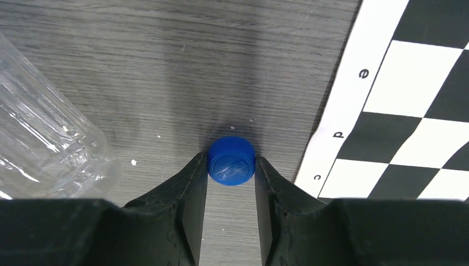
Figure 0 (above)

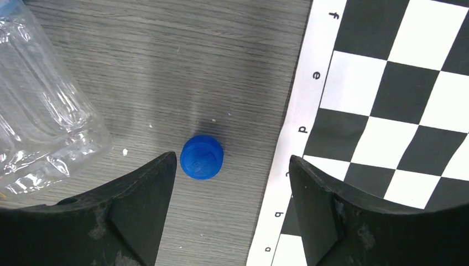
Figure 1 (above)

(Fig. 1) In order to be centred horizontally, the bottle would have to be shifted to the right.
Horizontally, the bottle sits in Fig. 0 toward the left.
